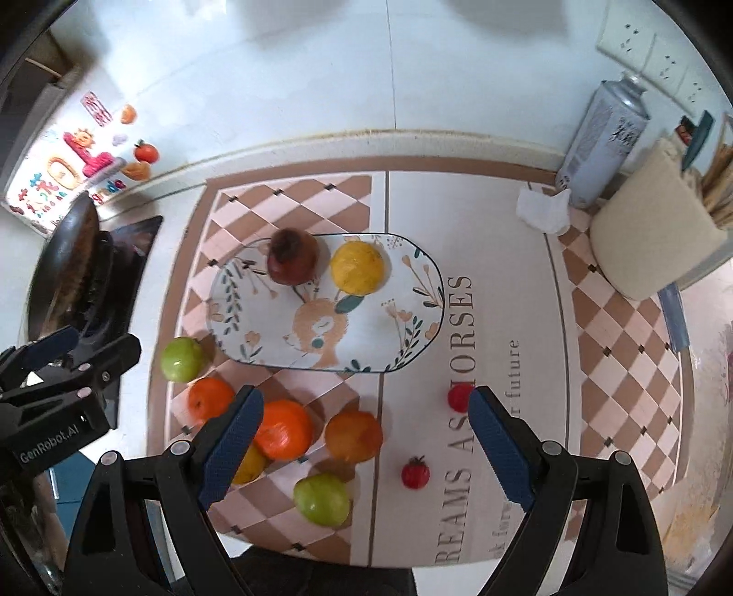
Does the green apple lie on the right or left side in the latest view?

left

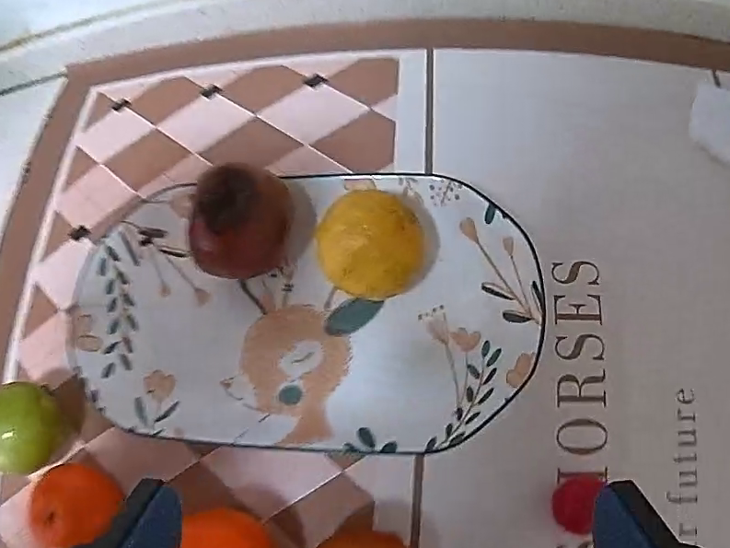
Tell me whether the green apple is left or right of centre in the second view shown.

left

